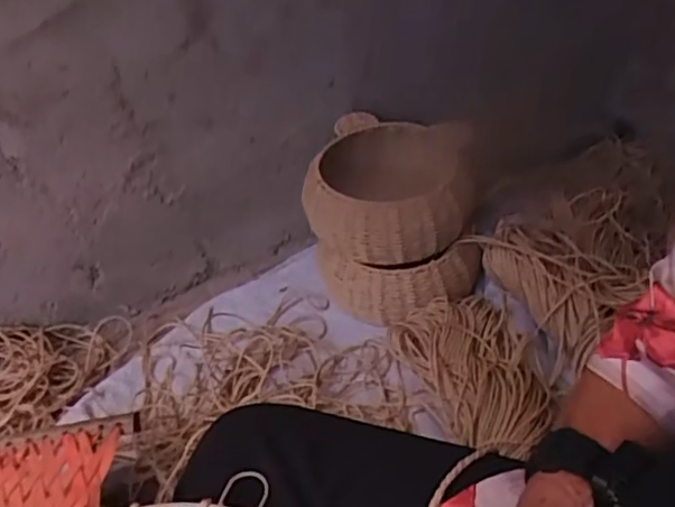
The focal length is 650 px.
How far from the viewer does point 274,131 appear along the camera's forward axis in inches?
51.71

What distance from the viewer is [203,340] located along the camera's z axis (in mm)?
1270

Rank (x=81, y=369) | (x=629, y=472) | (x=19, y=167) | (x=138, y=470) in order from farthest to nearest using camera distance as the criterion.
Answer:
(x=81, y=369)
(x=19, y=167)
(x=138, y=470)
(x=629, y=472)

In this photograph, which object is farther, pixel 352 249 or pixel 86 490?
pixel 352 249

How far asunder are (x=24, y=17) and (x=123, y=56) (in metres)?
0.16

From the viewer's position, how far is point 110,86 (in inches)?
44.55

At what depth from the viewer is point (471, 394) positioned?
1.00 meters

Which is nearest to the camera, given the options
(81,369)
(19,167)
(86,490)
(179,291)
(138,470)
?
(86,490)

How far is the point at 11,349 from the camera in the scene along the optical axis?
4.112 feet

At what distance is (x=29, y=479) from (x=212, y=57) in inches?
29.09

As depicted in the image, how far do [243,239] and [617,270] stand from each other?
77.4 centimetres

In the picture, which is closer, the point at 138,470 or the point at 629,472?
the point at 629,472

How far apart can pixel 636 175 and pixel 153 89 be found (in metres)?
1.12

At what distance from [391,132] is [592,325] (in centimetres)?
57.1

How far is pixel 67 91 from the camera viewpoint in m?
1.10

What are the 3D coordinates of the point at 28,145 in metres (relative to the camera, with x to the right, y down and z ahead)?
(-0.515, -0.181, 1.091)

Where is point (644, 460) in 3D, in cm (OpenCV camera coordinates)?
(15.6, 10.5, 32.6)

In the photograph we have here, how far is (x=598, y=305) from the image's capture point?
3.375 ft

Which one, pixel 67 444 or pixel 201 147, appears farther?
pixel 201 147

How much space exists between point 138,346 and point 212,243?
26.7 cm

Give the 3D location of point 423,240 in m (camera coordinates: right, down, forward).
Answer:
(0.156, -0.024, 1.173)

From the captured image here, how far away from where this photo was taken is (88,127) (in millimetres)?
1151

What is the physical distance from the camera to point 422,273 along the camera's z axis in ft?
3.89
